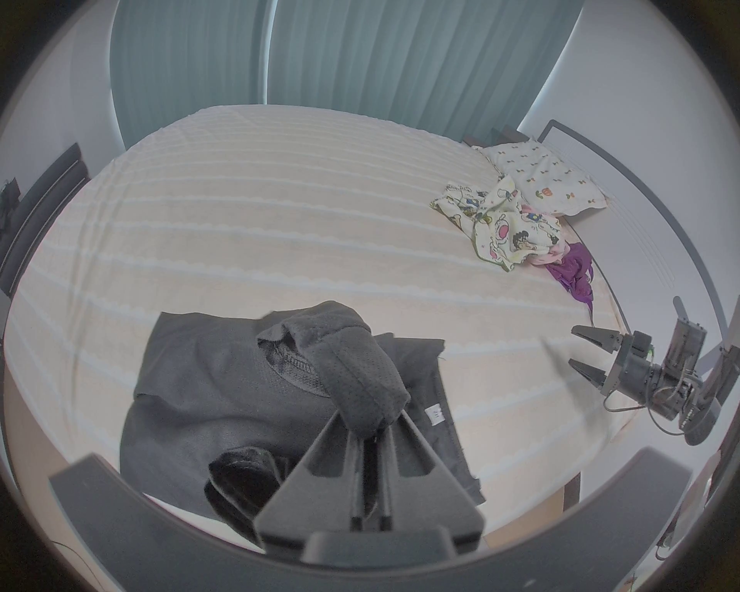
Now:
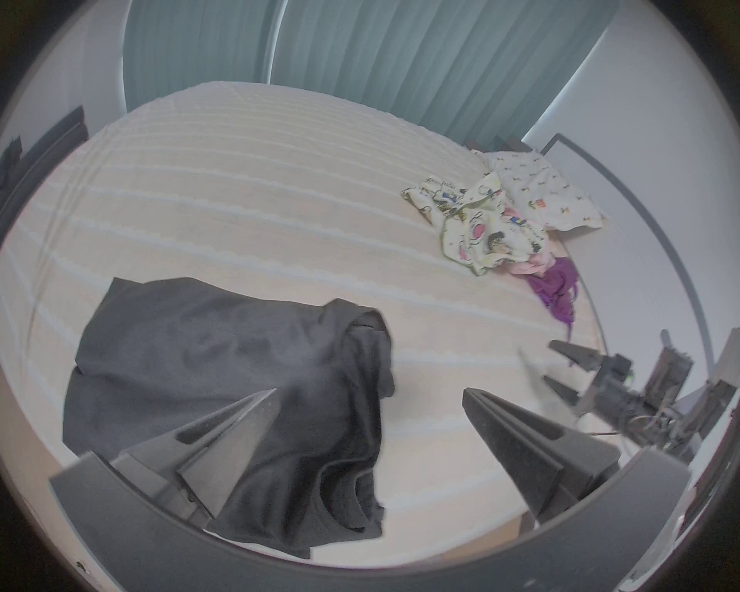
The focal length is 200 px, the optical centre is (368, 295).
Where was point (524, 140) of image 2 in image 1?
[519, 129]
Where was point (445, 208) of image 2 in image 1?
[471, 213]
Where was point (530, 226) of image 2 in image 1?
[546, 221]
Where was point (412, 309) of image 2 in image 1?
[466, 308]
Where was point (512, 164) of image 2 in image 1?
[514, 156]
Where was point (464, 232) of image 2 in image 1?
[491, 234]
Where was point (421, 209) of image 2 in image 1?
[451, 217]
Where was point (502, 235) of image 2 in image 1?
[526, 234]
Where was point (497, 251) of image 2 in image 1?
[523, 248]
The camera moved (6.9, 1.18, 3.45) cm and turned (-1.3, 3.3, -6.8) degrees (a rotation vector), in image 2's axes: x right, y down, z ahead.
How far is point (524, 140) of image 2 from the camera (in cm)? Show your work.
In image 1: (519, 129)
Lens distortion: too large to triangulate
Depth by eye ~ 95.4 cm
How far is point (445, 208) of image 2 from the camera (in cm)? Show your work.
In image 1: (471, 213)
Lens distortion: too large to triangulate
Depth by eye ~ 36.0 cm
